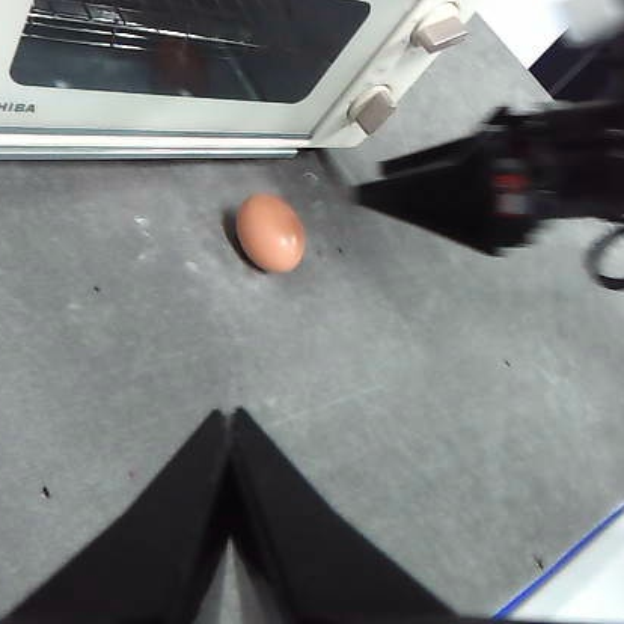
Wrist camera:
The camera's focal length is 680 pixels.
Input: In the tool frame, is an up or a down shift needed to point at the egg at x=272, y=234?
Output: down
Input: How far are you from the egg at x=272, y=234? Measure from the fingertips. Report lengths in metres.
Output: 0.34
